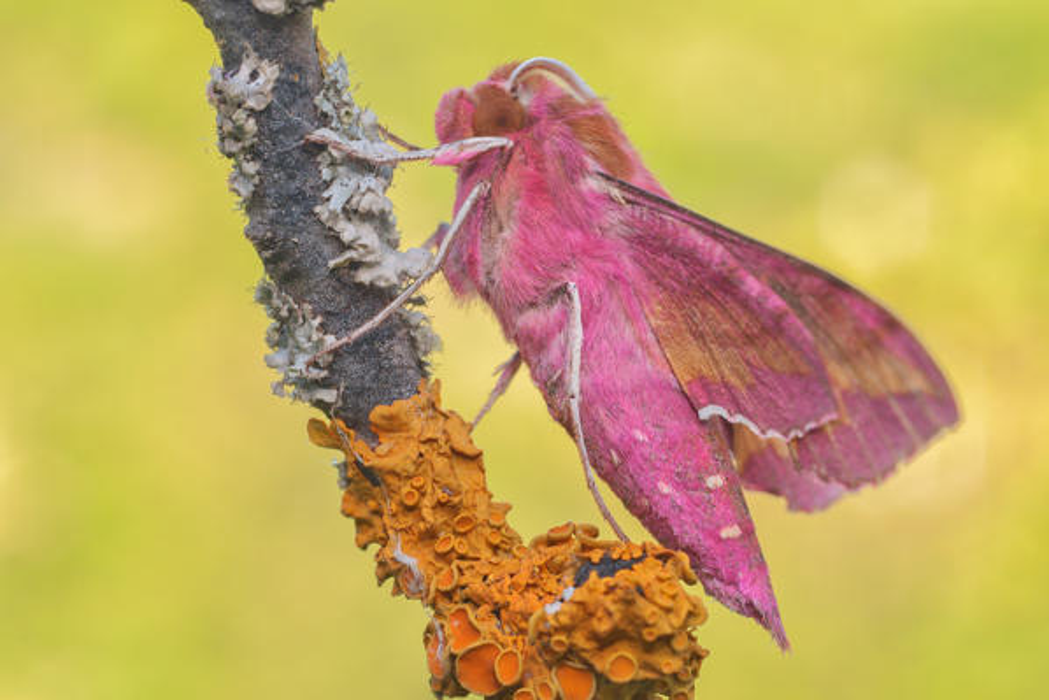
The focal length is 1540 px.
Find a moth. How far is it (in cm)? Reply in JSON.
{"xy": [667, 327], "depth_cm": 5.3}
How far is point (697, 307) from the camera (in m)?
0.05
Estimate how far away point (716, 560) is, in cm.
5.1
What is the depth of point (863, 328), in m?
0.06
